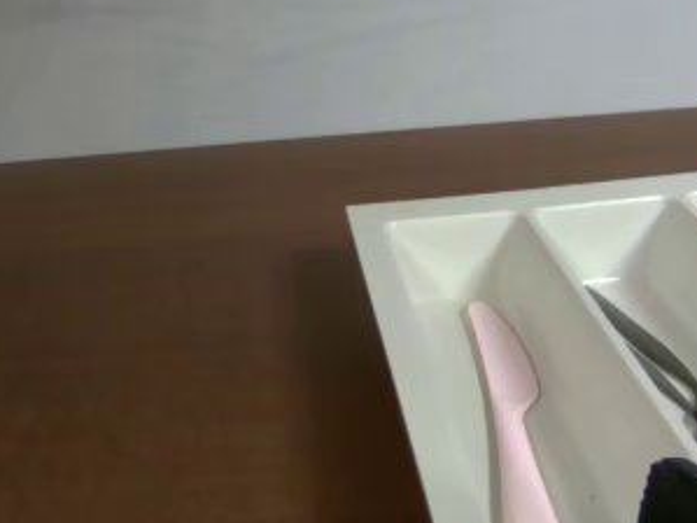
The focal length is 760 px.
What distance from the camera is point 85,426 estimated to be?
351 mm

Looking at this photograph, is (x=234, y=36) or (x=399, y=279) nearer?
(x=399, y=279)

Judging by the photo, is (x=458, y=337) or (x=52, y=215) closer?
(x=458, y=337)

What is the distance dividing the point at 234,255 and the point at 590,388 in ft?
0.768

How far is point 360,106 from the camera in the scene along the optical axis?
0.619 m

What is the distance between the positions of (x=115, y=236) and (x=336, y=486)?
26.2 cm

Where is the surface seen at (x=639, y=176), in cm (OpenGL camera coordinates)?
(20.4, 6.0, -54.8)

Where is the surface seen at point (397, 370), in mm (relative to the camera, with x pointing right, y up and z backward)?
(19, -44, -312)

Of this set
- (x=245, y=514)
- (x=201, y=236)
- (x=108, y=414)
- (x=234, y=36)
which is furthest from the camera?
(x=234, y=36)

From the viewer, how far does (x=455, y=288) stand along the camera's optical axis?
0.418 meters

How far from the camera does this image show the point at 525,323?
1.296 ft

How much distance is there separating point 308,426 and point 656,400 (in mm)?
146

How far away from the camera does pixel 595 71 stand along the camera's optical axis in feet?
2.043

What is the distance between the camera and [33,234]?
50.8cm

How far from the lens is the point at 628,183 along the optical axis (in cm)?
42.7

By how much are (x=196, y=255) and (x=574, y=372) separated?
242 millimetres

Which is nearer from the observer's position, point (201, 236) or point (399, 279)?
point (399, 279)

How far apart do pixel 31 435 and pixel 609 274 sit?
0.312 m

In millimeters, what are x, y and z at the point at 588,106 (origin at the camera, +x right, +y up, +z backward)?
(197, 129, -639)

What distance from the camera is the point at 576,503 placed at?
0.308m

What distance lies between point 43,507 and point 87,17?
0.387 meters

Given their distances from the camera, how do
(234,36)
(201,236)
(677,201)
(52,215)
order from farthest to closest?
(234,36)
(52,215)
(201,236)
(677,201)

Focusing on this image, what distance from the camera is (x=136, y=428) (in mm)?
348
